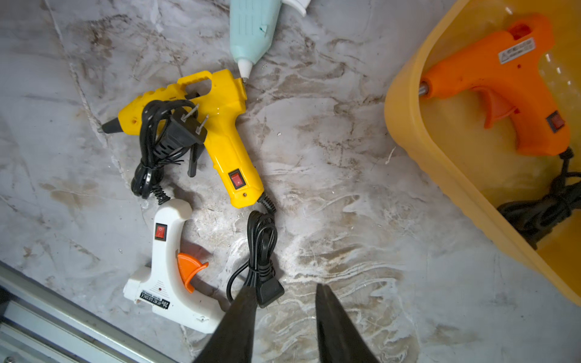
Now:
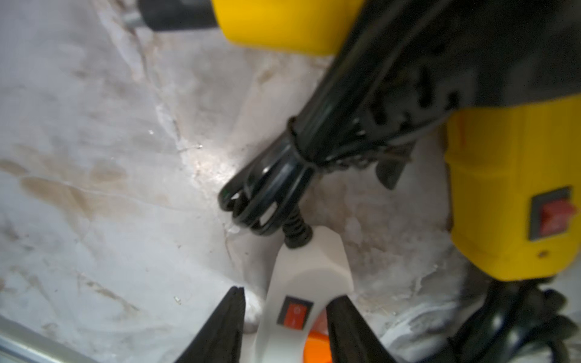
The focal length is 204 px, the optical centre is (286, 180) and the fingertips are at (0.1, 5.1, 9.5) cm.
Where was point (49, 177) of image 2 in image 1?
[64, 190]
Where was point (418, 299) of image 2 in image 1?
[237, 235]
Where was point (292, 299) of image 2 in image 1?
[158, 224]
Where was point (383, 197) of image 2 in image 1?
[206, 185]
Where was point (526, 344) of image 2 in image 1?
[258, 231]
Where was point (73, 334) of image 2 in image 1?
[63, 282]
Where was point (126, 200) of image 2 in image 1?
[97, 197]
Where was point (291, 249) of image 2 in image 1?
[160, 205]
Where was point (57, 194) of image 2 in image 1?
[66, 197]
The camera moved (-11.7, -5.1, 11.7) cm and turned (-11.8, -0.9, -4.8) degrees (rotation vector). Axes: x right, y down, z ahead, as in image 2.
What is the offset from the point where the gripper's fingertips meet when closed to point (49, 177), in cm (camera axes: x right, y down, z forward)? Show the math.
Match in image 1: (64, 190)
Lens distortion: small
With the camera's turn undone = (64, 190) rotated by (11.8, 0.9, 4.8) degrees = (68, 129)
Disparity in y = 129 - 177 = -48 px
Pixels from centre = 129 - 180 = -51 px
Depth = (focal length * move down - pixels from centre * move ahead) / disparity = (204 * (-5.1) - (-51) * 11.7) / (-48) = (-1040.4 - (-596.7)) / (-48) = -443.7 / (-48) = 9.2 cm
Right of the camera = (x - centre x) * depth / focal length = (49 - 286) * 9.2 / 204 = -10.7 cm
Down from the camera = (y - centre y) * depth / focal length = (177 - 180) * 9.2 / 204 = -0.1 cm
From the fingertips = (right, down, depth) - fingertips = (-10.7, -0.1, 9.2) - (0.1, 5.1, 9.5) = (-10.8, -5.2, -0.3) cm
Between the fingers? no
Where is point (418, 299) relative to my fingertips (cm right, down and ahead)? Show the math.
Match in image 1: (237, 235)
Lens distortion: small
With the camera's turn undone = (237, 235) rotated by (11.8, 0.9, 4.8) degrees = (239, 188)
Disparity in x = 239 - 418 = -179 px
Pixels from centre = 239 - 286 = -47 px
Depth = (focal length * move right - pixels from centre * move ahead) / disparity = (204 * (-11.7) - (-47) * 11.7) / (-179) = (-2386.8 - (-549.9)) / (-179) = -1836.9 / (-179) = 10.3 cm
Right of the camera: about 6.7 cm
Down from the camera: about 5.6 cm
From the fingertips = (right, down, depth) - fingertips = (6.7, 5.6, 10.3) - (0.1, 5.1, 9.5) = (6.6, 0.5, 0.8) cm
Between the fingers? no
